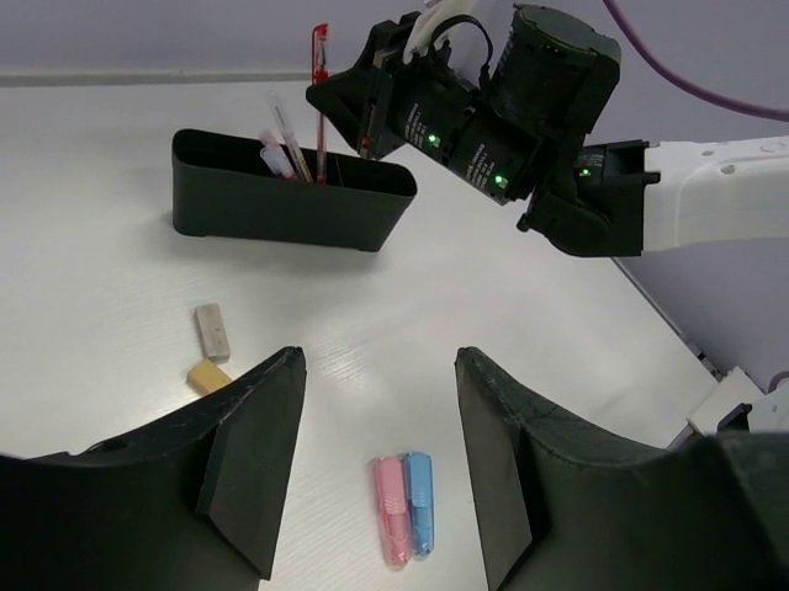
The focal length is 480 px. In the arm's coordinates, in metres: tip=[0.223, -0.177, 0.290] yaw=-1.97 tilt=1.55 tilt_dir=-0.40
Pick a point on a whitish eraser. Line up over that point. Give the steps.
Whitish eraser: at (210, 317)
Going straight down, the gripper lands at: (250, 538)
Error right in the image: about -0.069 m
Error up in the image: about 0.175 m
Image right, in the arm's axes = (cos(yaw), sin(yaw)) = (cos(-1.97), sin(-1.97)) = (-0.389, -0.921)
Image up, in the arm's axes = (-sin(yaw), cos(yaw)) = (0.921, -0.389)
Move = error right * image right + error up * image up = -0.069 * (-0.389, -0.921) + 0.175 * (0.921, -0.389) = (0.188, -0.005) m
Target = tip + move = (0.223, -0.177) + (0.188, -0.005) = (0.411, -0.182) m
Distance to move = sqrt(0.188^2 + (-0.005)^2) = 0.188 m
Lined up already (within 0.02 m)? 0.188 >= 0.02, so no
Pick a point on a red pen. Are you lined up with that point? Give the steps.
Red pen: at (322, 74)
Going straight down, the gripper lands at: (250, 538)
Error right in the image: about -0.027 m (as if seen from straight overhead; perspective puts the point's pixel right of the landing spot)
Error up in the image: about 0.318 m
Image right, in the arm's axes = (cos(yaw), sin(yaw)) = (cos(-1.97), sin(-1.97)) = (-0.389, -0.921)
Image up, in the arm's axes = (-sin(yaw), cos(yaw)) = (0.921, -0.389)
Move = error right * image right + error up * image up = -0.027 * (-0.389, -0.921) + 0.318 * (0.921, -0.389) = (0.303, -0.099) m
Target = tip + move = (0.223, -0.177) + (0.303, -0.099) = (0.526, -0.276) m
Distance to move = sqrt(0.303^2 + (-0.099)^2) = 0.319 m
Lined up (within 0.02 m)? 0.319 >= 0.02, so no
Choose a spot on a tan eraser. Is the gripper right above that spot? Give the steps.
Tan eraser: at (206, 378)
Going straight down, the gripper lands at: (250, 538)
Error right in the image: about -0.059 m
Error up in the image: about 0.115 m
Image right, in the arm's axes = (cos(yaw), sin(yaw)) = (cos(-1.97), sin(-1.97)) = (-0.389, -0.921)
Image up, in the arm's axes = (-sin(yaw), cos(yaw)) = (0.921, -0.389)
Move = error right * image right + error up * image up = -0.059 * (-0.389, -0.921) + 0.115 * (0.921, -0.389) = (0.129, 0.010) m
Target = tip + move = (0.223, -0.177) + (0.129, 0.010) = (0.352, -0.167) m
Distance to move = sqrt(0.129^2 + 0.010^2) = 0.129 m
Lined up (within 0.02 m)? 0.129 >= 0.02, so no
